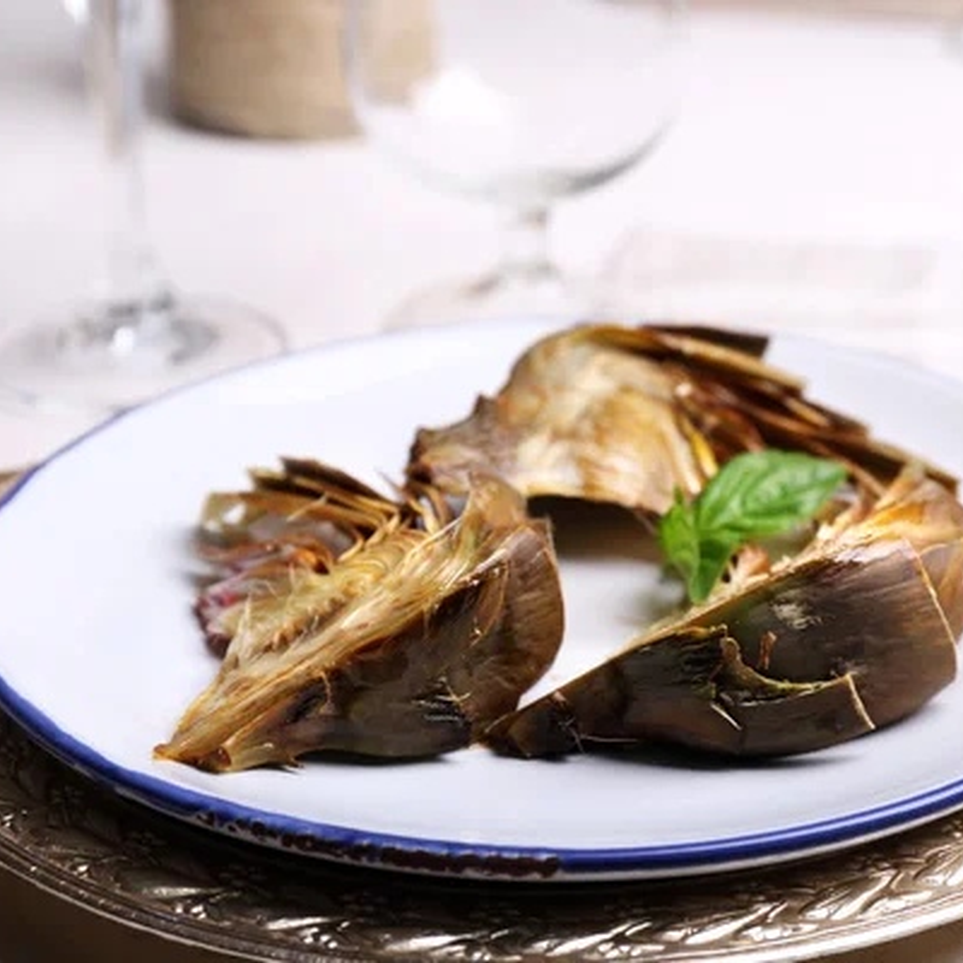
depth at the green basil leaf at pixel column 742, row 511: 59 cm
